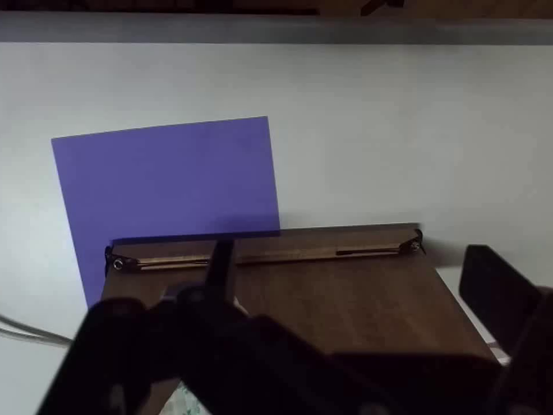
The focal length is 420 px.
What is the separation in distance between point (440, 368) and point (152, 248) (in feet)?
1.489

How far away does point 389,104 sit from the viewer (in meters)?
0.547

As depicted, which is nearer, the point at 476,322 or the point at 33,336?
the point at 33,336

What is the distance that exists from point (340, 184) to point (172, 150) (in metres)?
0.219

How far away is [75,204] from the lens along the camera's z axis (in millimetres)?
508

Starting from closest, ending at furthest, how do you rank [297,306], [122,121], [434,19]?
[297,306]
[122,121]
[434,19]

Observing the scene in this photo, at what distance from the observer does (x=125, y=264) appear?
1.603 ft

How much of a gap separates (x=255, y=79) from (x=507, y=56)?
1.100 feet

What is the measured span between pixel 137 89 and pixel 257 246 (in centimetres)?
23.4

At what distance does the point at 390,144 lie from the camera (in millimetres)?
557

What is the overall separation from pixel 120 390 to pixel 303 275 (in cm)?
43.1

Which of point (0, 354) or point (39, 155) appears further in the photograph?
point (0, 354)

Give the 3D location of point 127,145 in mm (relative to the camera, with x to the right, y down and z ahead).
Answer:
(-179, -74, 505)

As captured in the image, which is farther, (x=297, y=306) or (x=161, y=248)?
(x=161, y=248)

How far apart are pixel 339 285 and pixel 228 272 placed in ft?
1.245

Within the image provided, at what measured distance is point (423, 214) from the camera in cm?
58.5

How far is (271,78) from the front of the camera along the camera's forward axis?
51.7 centimetres

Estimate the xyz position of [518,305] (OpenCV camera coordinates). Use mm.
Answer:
(72, 29, 127)

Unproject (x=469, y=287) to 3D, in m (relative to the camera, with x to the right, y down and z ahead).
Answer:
(0.071, 0.030, 0.157)

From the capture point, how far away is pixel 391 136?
0.555 m

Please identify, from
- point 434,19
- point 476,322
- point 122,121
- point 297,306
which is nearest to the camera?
point 297,306

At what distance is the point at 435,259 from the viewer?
1.976 feet

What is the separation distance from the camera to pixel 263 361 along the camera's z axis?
0.274ft
